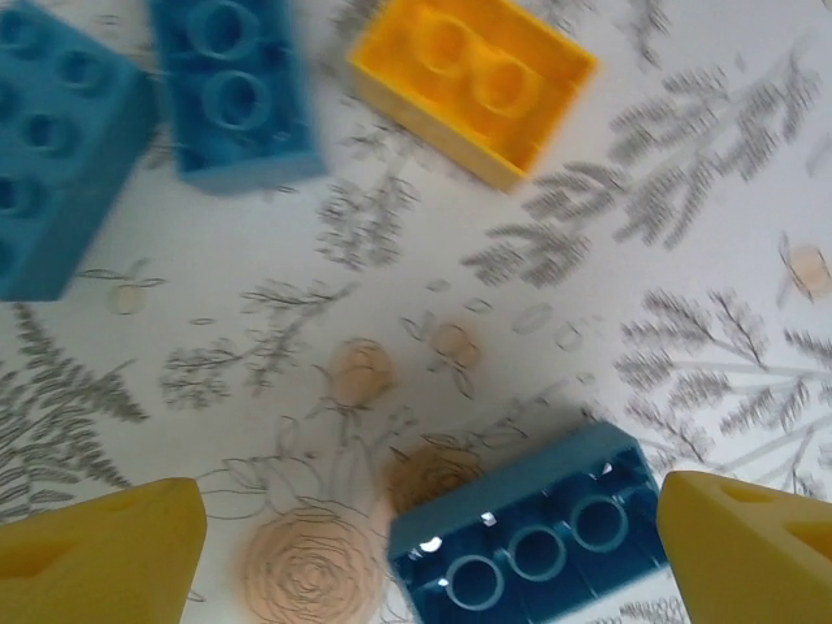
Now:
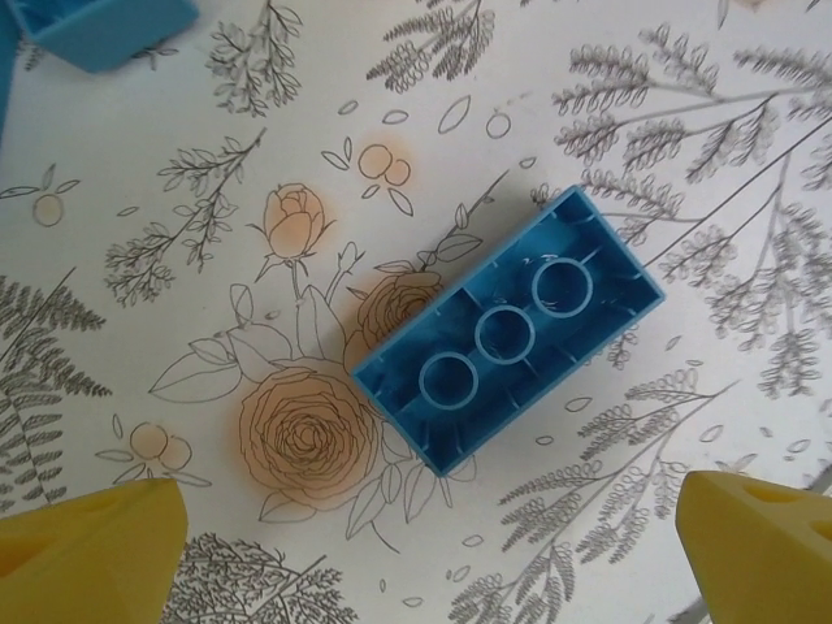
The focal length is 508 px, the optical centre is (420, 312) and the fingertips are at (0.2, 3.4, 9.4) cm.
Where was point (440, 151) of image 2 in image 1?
[509, 347]
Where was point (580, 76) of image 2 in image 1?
[649, 313]
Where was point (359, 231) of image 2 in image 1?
[416, 399]
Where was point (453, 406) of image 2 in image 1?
[470, 606]
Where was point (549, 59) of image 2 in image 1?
[627, 292]
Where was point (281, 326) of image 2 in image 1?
[318, 467]
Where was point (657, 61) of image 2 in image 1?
[719, 320]
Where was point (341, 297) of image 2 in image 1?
[382, 454]
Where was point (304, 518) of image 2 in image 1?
out of view
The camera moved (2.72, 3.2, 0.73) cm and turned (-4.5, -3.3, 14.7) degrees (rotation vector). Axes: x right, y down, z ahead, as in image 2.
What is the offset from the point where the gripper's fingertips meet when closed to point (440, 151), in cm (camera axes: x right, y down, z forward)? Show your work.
In image 1: (509, 347)
Lens distortion: small
With the camera's turn undone = (509, 347) rotated by (4.5, 3.3, -14.7) degrees = (540, 280)
Disparity in y = 280 - 151 = 129 px
Pixels from centre = 280 - 312 = -32 px
Depth = (focal length * move down - pixels from centre * move ahead) / disparity = (508 * 3.2 - (-32) * 0.73) / 129 = (1625.6 - (-23.36)) / 129 = 1648.96 / 129 = 12.8 cm
Right of the camera = (x - centre x) * depth / focal length = (440 - 420) * 12.8 / 508 = 0.5 cm
Down from the camera = (y - centre y) * depth / focal length = (151 - 312) * 12.8 / 508 = -4.1 cm
From the fingertips = (right, down, depth) - fingertips = (0.5, -4.1, 12.8) - (0.2, 3.4, 9.4) = (0.3, -7.5, 3.4) cm
Would the fingertips close on that exact spot? no
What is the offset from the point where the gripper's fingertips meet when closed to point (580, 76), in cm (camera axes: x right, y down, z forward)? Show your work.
In image 1: (649, 313)
Lens distortion: small
With the camera's turn undone = (649, 313) rotated by (4.5, 3.3, -14.7) degrees = (674, 209)
Disparity in y = 209 - 76 = 133 px
Pixels from centre = 209 - 312 = -103 px
Depth = (focal length * move down - pixels from centre * move ahead) / disparity = (508 * 3.2 - (-103) * 0.73) / 133 = (1625.6 - (-75.19)) / 133 = 1700.79 / 133 = 12.8 cm
Right of the camera = (x - centre x) * depth / focal length = (580 - 420) * 12.8 / 508 = 4.0 cm
Down from the camera = (y - centre y) * depth / focal length = (76 - 312) * 12.8 / 508 = -5.9 cm
From the fingertips = (right, down, depth) - fingertips = (4.0, -5.9, 12.8) - (0.2, 3.4, 9.4) = (3.8, -9.3, 3.4) cm
Would the fingertips close on that exact spot? no
